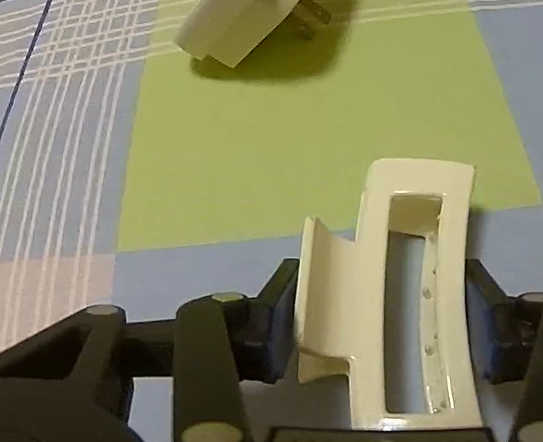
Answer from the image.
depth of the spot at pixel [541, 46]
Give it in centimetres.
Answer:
20.6 cm
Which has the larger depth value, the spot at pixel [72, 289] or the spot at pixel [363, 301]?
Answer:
the spot at pixel [72, 289]
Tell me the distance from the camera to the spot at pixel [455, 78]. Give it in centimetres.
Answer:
20.8 cm
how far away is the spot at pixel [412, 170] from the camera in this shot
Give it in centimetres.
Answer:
15.6 cm
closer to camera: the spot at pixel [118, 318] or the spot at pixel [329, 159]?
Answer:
the spot at pixel [118, 318]
